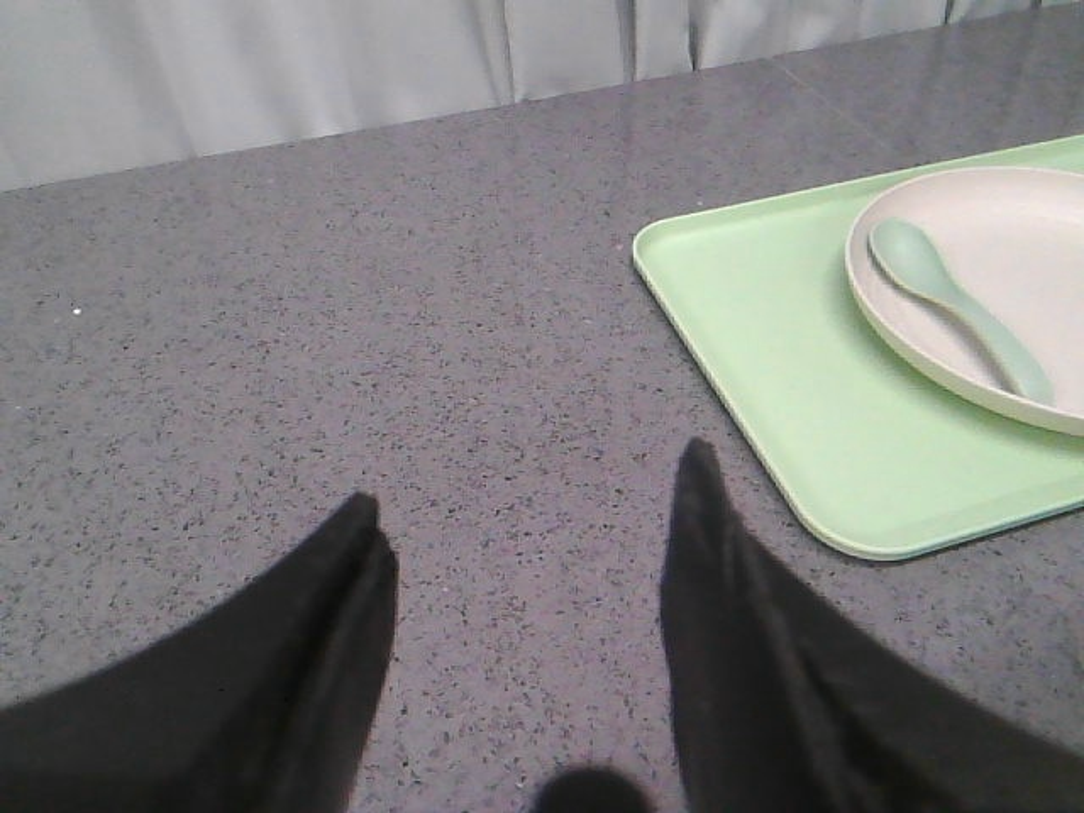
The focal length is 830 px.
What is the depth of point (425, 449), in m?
0.413
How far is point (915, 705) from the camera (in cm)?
7.2
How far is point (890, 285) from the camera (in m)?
0.480
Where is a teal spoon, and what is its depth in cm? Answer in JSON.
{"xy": [901, 246], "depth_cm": 48.8}
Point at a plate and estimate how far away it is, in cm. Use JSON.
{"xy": [1003, 224], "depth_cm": 52.2}
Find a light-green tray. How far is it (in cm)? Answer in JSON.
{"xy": [898, 470], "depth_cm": 38.9}
